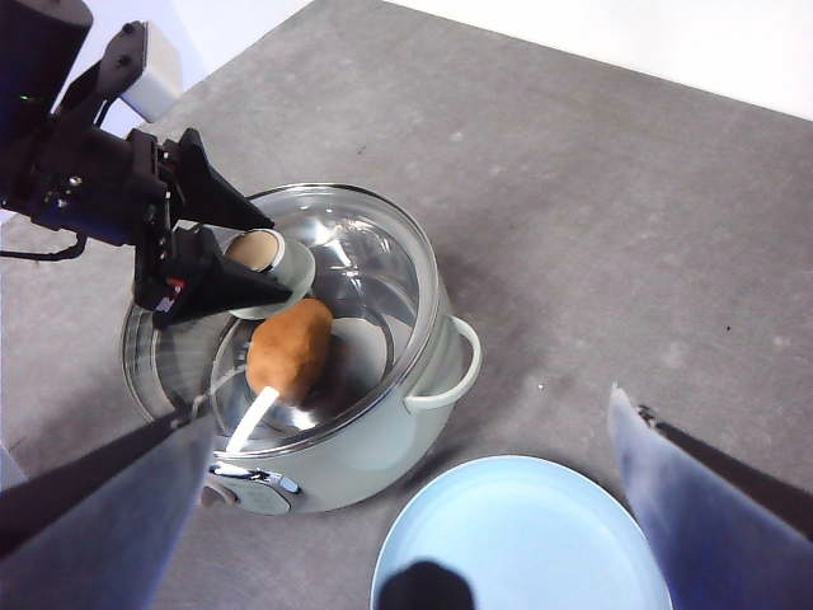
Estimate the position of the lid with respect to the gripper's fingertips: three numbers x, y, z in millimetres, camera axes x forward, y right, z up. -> (355, -29, 52)
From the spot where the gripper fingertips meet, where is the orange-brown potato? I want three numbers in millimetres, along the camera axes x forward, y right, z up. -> (300, -97, -10)
